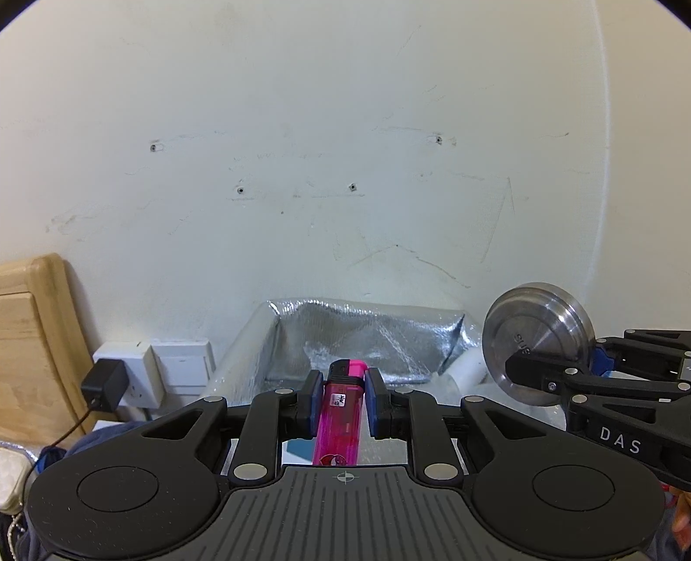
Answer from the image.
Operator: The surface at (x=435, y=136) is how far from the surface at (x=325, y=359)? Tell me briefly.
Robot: Around 0.300 meters.
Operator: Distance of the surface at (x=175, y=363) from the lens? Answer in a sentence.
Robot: It's about 0.390 meters away.
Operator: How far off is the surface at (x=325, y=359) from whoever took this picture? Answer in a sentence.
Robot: The depth is 0.382 meters.
